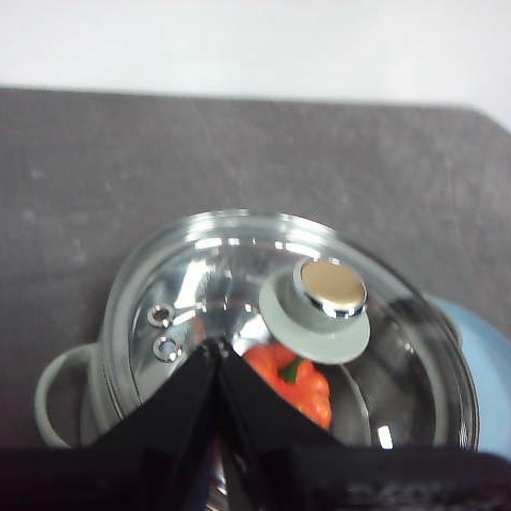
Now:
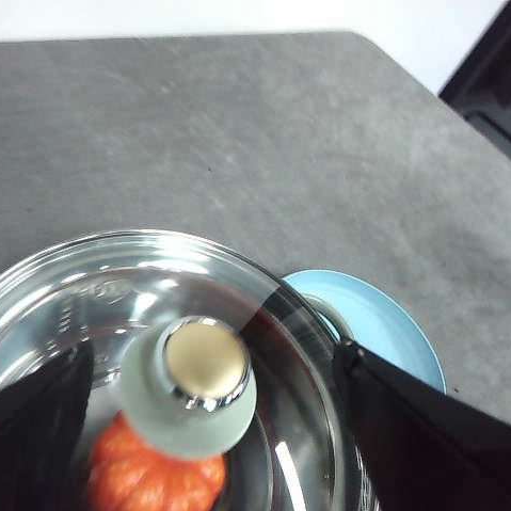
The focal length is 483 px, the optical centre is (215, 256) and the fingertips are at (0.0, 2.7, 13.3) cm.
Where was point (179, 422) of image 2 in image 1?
[311, 332]
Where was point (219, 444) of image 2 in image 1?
[340, 354]
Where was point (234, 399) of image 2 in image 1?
[356, 315]
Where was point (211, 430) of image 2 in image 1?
[335, 342]
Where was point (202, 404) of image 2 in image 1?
[330, 312]
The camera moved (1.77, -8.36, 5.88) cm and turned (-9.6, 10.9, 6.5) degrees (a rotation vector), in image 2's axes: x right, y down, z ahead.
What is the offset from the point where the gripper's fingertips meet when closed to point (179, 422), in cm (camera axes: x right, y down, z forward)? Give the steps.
Same point in image 1: (311, 332)
Lens distortion: small
Without the rotation = (311, 332) rotated by (9.6, -10.9, -6.5) degrees = (221, 244)
Disparity in y = 244 − 422 = -178 px
Pixels from centre = 244 − 256 = -12 px
Depth = (focal length × move down − pixels from centre × move ahead) ÷ disparity = (483 × (-8.36) − (-12) × 5.88) ÷ (-178) = (-4037.88 − (-70.56)) ÷ (-178) = -3967.32 ÷ (-178) = 22.3 cm
Right of the camera = (x − centre x) × depth ÷ focal length = (179 − 215) × 22.3 ÷ 483 = -1.7 cm
Down from the camera = (y − centre y) × depth ÷ focal length = (422 − 256) × 22.3 ÷ 483 = 7.7 cm
Offset = (right, down, depth) − fingertips = (-1.7, 7.7, 22.3) − (0.0, 2.7, 13.3) = (-1.7, 5.0, 9.0) cm
Would the fingertips close on that exact spot? no
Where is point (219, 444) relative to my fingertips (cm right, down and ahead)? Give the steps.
Same point in image 1: (340, 354)
Lens distortion: small
Without the rotation = (340, 354) rotated by (9.6, -10.9, -6.5) degrees = (249, 261)
Disparity in y = 261 − 444 = -183 px
Pixels from centre = 261 − 256 = 5 px
Depth = (focal length × move down − pixels from centre × move ahead) ÷ disparity = (483 × (-8.36) − 5 × 5.88) ÷ (-183) = (-4037.88 − 29.4) ÷ (-183) = -4067.28 ÷ (-183) = 22.2 cm
Right of the camera = (x − centre x) × depth ÷ focal length = (219 − 215) × 22.2 ÷ 483 = 0.2 cm
Down from the camera = (y − centre y) × depth ÷ focal length = (444 − 256) × 22.2 ÷ 483 = 8.6 cm
Offset = (right, down, depth) − fingertips = (0.2, 8.6, 22.2) − (0.0, 2.7, 13.3) = (0.2, 5.9, 8.9) cm
Would the fingertips close on that exact spot? no
